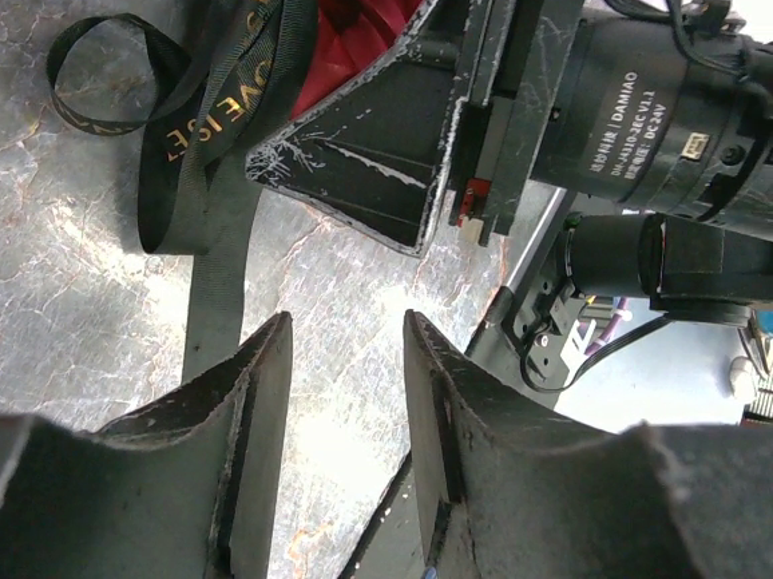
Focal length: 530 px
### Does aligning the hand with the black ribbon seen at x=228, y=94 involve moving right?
Nope

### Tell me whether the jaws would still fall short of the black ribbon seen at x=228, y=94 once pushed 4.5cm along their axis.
Yep

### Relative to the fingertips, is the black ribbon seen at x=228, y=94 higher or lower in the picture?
Higher

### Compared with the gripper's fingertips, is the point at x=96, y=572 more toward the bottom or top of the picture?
Bottom

